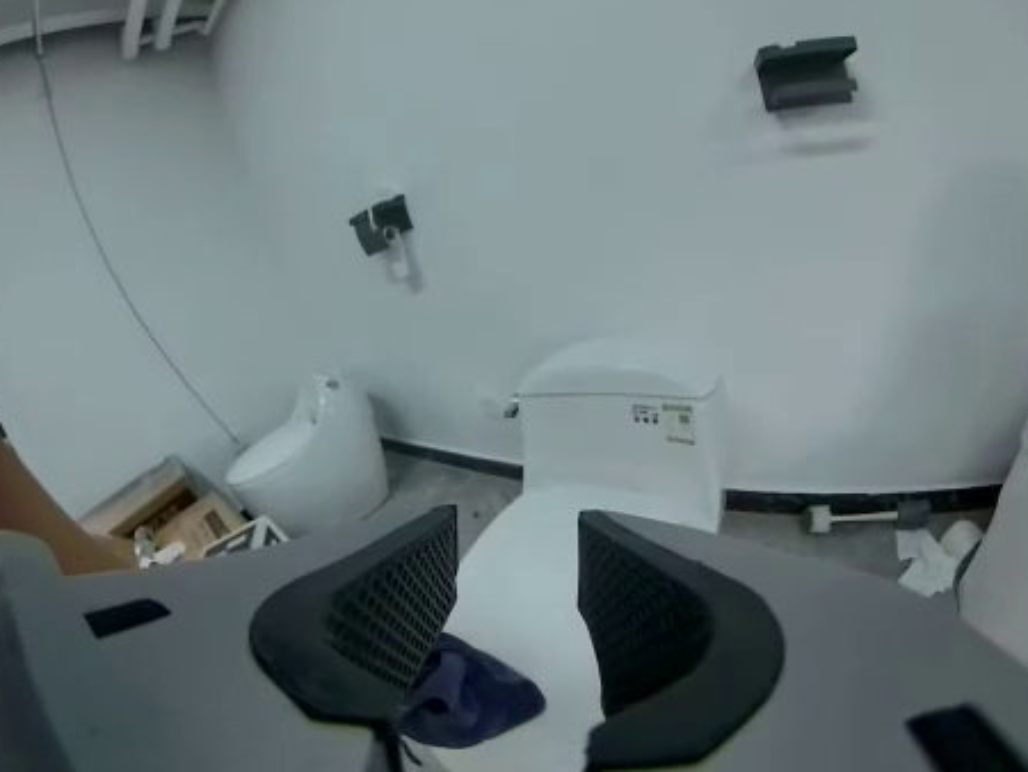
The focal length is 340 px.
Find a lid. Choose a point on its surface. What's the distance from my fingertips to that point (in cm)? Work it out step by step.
Where the fingertips would meet: at (495, 506), depth ~ 10.7 cm
Lid: at (608, 364), depth ~ 57.5 cm
Forward = object depth - fingertip depth = 57.5 - 10.7 = 46.8 cm
Right of the fingertips ~ 16.3 cm
Down from the fingertips ~ -1.9 cm
Distance = sqrt(forward**2 + right**2 + down**2) = sqrt(46.8**2 + 16.3**2 + (-1.9)**2) = 49.6 cm
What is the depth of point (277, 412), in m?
1.576
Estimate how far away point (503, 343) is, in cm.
103.8
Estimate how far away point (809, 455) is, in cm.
69.1
